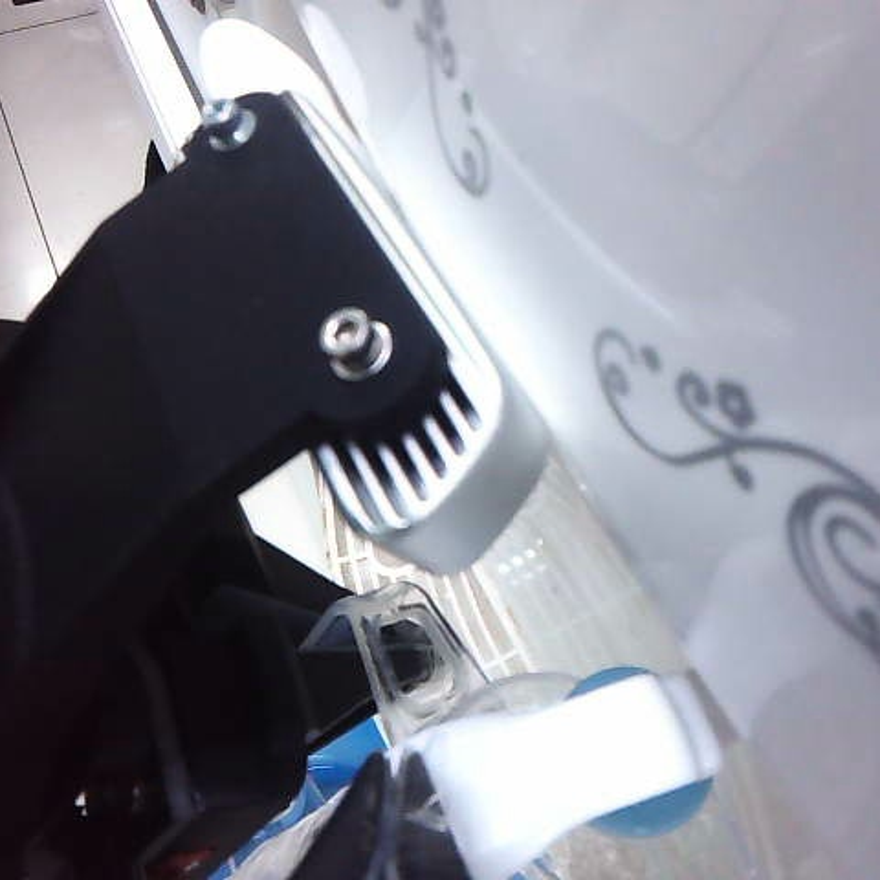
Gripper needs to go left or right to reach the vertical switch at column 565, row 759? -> right
